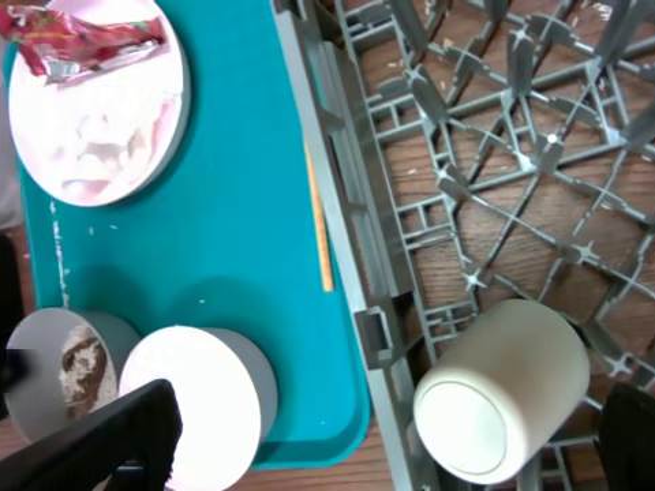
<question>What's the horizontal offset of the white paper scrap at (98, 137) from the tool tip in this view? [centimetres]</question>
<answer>left 25.1</answer>
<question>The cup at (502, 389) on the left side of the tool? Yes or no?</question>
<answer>No.</answer>
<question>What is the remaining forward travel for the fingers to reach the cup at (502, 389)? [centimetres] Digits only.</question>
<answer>7.3</answer>
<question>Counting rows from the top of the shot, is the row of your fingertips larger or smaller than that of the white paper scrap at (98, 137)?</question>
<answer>Larger.</answer>
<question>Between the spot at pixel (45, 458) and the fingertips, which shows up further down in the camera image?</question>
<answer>The spot at pixel (45, 458).</answer>
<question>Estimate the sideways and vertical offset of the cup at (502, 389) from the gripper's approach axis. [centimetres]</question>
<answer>right 4.8; down 6.2</answer>
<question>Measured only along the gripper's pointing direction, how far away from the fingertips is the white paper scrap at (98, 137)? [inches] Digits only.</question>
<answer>12.2</answer>
